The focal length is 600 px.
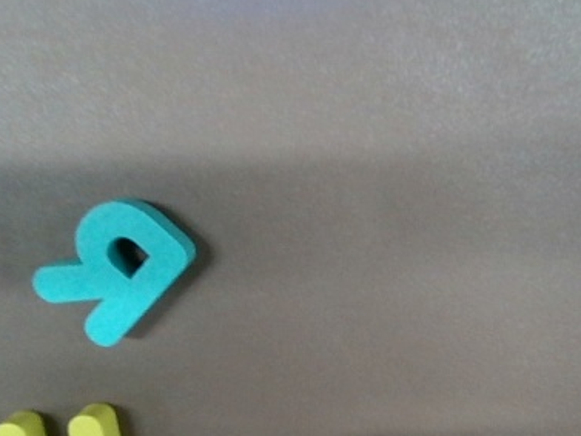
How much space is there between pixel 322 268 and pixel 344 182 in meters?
0.02

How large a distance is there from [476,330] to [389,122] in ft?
0.19

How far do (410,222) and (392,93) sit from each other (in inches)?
1.23

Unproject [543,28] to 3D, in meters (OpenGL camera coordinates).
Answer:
(0.058, 0.044, -0.136)

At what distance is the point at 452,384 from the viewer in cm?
14.9

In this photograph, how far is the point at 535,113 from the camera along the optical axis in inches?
5.44

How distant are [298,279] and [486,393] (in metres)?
0.06

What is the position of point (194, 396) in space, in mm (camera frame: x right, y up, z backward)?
(-25, -48, -158)

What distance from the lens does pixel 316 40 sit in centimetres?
14.3

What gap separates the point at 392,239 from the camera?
0.480ft

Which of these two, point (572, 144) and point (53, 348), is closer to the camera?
point (572, 144)

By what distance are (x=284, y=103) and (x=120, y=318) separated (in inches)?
2.57

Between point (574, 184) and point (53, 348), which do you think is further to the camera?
point (53, 348)

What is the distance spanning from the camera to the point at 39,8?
0.490 feet

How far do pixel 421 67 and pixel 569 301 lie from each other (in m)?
0.07

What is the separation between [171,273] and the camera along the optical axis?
0.478ft

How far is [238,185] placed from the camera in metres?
0.15

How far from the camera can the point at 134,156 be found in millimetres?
151

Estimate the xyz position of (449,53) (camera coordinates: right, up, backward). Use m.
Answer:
(0.037, 0.038, -0.139)

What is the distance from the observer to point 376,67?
14.2 centimetres
